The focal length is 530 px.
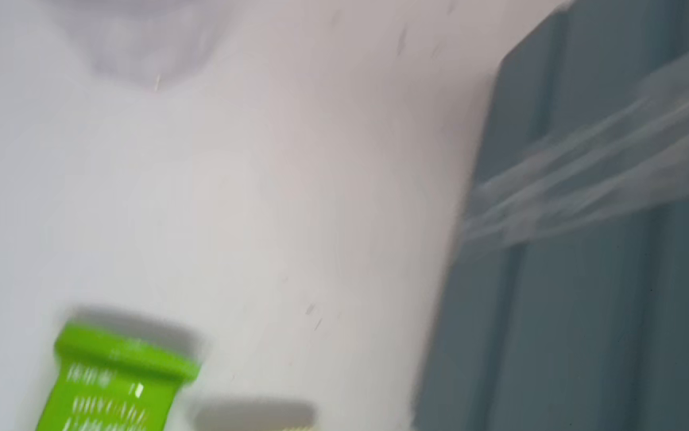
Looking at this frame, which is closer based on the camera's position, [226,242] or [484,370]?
[484,370]

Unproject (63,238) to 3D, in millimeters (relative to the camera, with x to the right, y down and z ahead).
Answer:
(-121, 7, 251)

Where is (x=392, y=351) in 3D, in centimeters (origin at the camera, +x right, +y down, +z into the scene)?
(2.7, 6.3, 28.4)

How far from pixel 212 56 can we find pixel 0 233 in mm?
118

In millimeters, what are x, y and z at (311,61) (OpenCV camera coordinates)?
(-17, -81, 292)

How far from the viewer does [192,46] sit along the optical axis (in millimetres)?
275

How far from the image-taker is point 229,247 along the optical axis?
268 mm

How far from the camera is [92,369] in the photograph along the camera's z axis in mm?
231

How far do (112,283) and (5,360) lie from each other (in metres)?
0.045

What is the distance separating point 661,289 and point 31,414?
0.242 meters

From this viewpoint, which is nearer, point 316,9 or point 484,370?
point 484,370

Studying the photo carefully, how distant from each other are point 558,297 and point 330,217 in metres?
0.124

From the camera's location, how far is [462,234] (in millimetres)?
294

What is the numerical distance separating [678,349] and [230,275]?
0.623ft

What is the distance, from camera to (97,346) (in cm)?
23.5

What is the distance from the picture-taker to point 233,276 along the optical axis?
26.7cm

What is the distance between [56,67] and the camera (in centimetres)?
25.9

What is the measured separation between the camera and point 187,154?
268 mm

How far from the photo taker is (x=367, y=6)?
1.008 ft

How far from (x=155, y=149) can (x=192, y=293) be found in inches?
2.60
